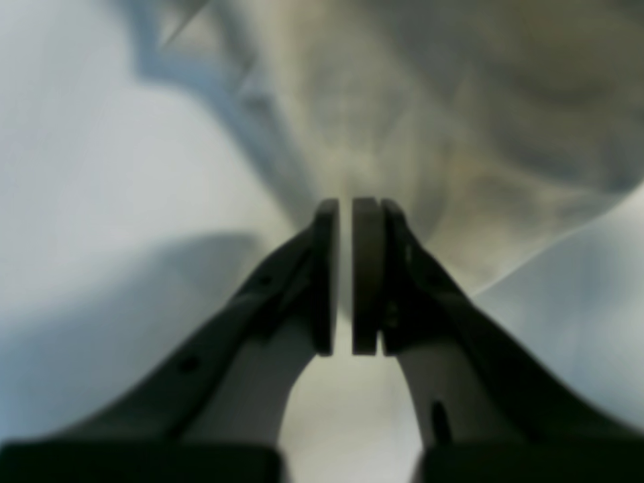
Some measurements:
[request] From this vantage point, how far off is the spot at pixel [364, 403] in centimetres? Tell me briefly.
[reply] That's 16.9 cm.
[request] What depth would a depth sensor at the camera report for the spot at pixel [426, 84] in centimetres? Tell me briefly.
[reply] Somewhere near 15.2 cm.
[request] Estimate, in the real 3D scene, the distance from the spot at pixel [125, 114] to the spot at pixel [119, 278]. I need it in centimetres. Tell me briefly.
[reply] Straight line: 6.7 cm.
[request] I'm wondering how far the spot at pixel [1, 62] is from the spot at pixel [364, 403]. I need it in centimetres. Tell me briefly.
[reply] 20.6 cm
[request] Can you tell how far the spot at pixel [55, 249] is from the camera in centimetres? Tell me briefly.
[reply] Roughly 15.7 cm from the viewpoint.
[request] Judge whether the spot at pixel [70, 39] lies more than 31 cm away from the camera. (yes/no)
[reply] no
